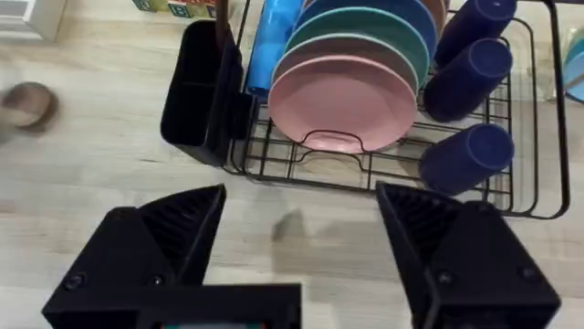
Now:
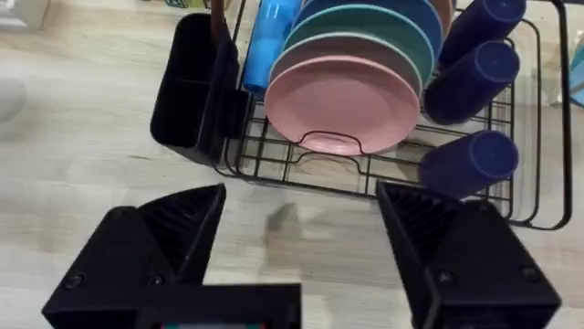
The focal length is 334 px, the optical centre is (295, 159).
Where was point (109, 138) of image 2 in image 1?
[120, 142]
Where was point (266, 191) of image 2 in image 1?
[271, 190]
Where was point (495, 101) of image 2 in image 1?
[492, 99]
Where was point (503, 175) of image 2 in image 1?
[500, 165]
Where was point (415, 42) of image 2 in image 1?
[410, 41]
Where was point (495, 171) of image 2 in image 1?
[492, 163]
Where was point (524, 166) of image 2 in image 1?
[522, 161]
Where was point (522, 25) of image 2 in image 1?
[515, 24]
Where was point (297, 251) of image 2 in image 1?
[302, 248]
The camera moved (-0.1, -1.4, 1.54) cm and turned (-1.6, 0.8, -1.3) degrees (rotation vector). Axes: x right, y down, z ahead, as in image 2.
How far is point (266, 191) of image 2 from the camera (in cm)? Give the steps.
Match in image 1: (271, 190)
Lens distortion: small
Without the rotation = (271, 190) rotated by (1.6, -0.8, 1.3) degrees = (266, 180)
Shift in y = 180 - 191 = -11 px
Pixels from centre = 180 - 159 = 21 px
Depth = (focal length * move down - pixels from centre * move ahead) / shift = (334 * (-1.4) - 21 * 1.54) / (-11) = (-467.6 - 32.34) / (-11) = -499.94 / (-11) = 45.4 cm
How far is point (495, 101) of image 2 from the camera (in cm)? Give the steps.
Match in image 1: (492, 99)
Lens distortion: small
Without the rotation = (492, 99) rotated by (1.6, -0.8, 1.3) degrees = (488, 94)
Shift in x = 488 - 495 = -7 px, too small to triangulate
Depth by eye ~ 47.4 cm
